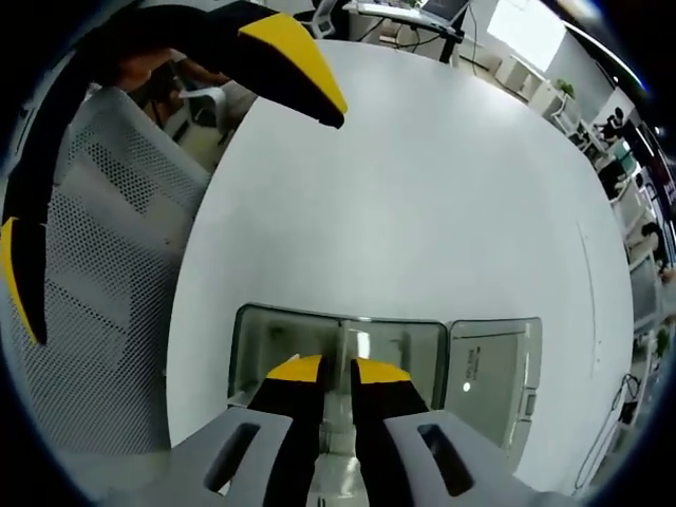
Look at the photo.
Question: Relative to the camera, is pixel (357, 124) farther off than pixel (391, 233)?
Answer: yes

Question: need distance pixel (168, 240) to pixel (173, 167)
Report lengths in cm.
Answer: Close to 6.7 cm.

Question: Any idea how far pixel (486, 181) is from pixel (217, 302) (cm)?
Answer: About 30.5 cm, straight-line.

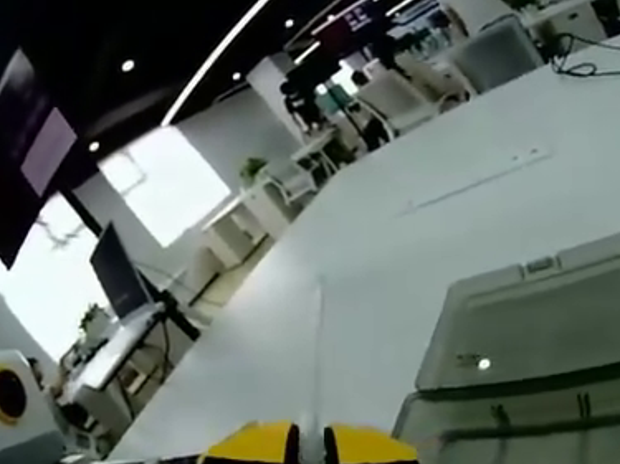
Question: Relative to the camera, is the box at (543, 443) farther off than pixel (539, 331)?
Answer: no

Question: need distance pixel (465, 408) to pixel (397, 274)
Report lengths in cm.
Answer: Close to 24.8 cm.

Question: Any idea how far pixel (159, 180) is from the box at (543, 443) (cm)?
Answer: About 552.0 cm, straight-line.

